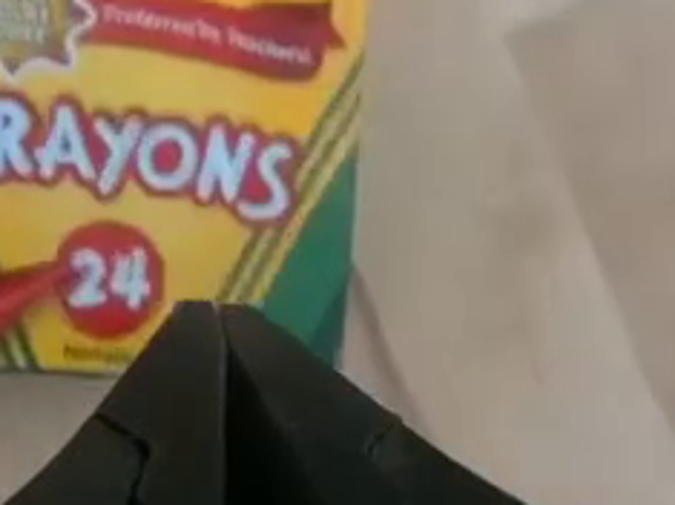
> How far is it from the yellow-and-green crayon box at <122, 30> over to the point at <291, 288>?
42 millimeters
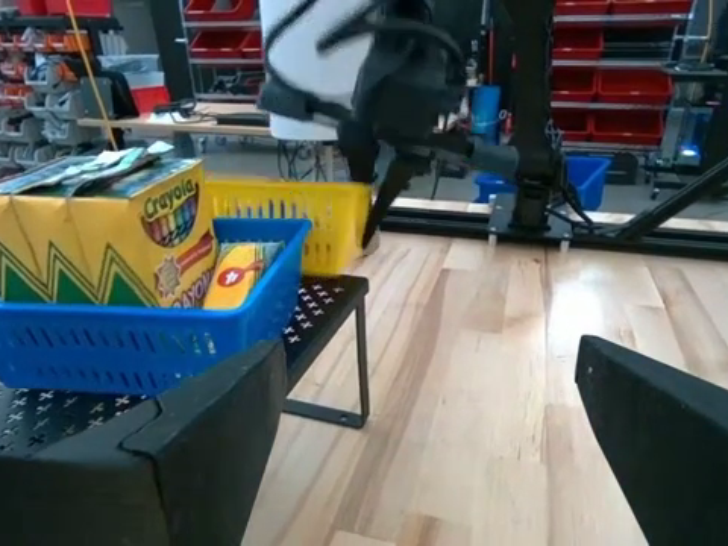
> How far is it from the point at <596, 191> over to the crayon boxes at <100, 214>?
2098 millimeters
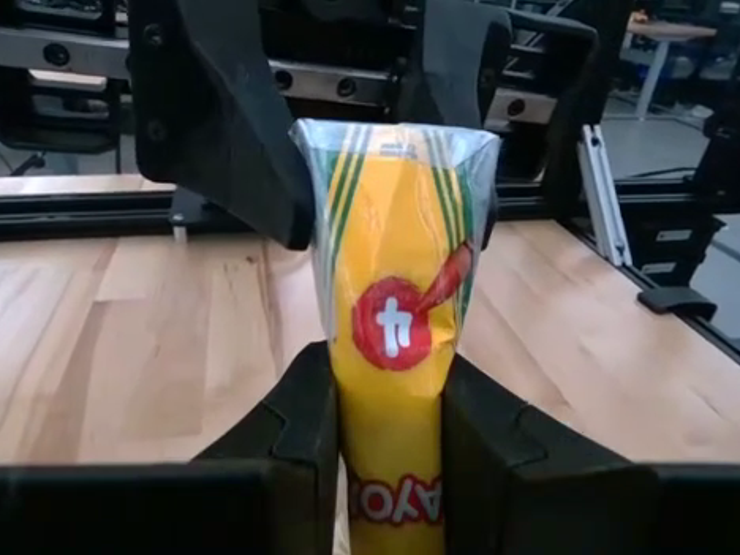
> How far is it from the point at <620, 408> over to the crayon box at <396, 332>?
308 millimeters
